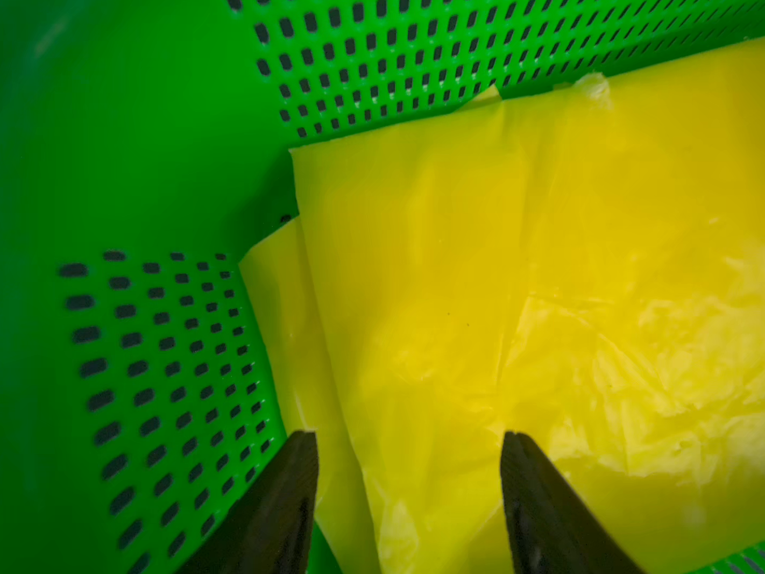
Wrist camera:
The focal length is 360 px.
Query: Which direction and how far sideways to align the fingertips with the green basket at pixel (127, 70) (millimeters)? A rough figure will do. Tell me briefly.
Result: 66 millimeters left to line up with the green basket.
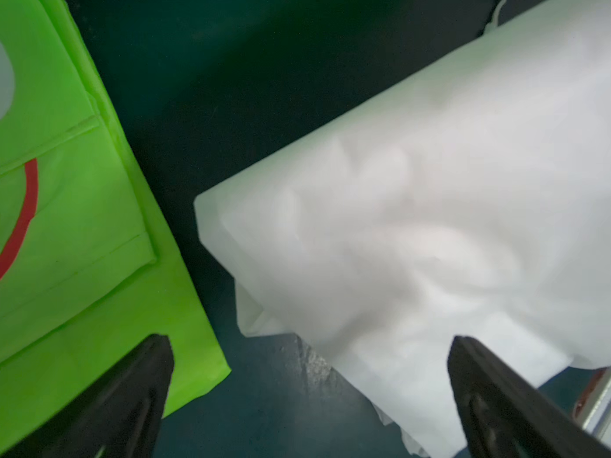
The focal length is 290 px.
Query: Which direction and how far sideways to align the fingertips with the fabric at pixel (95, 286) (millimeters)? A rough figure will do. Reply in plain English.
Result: 102 millimeters left to line up with the fabric at pixel (95, 286).
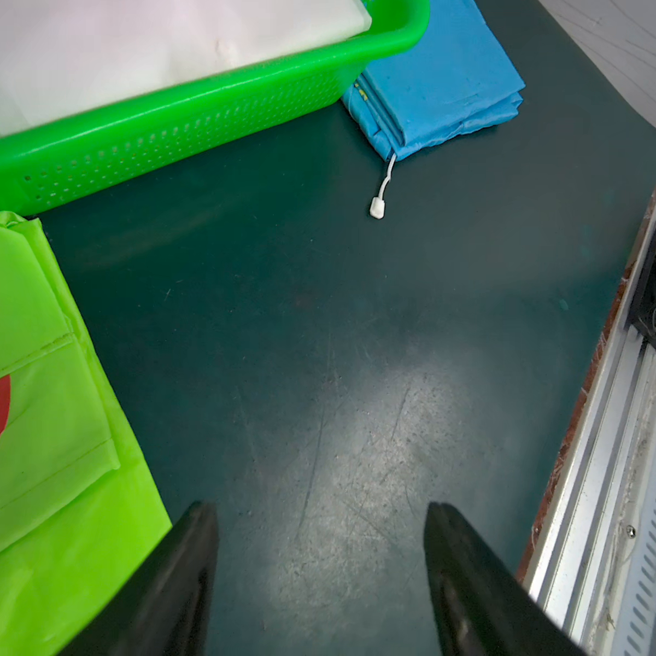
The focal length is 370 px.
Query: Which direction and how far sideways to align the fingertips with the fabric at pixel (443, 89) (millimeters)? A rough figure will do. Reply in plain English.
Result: 120 millimeters right to line up with the fabric at pixel (443, 89).
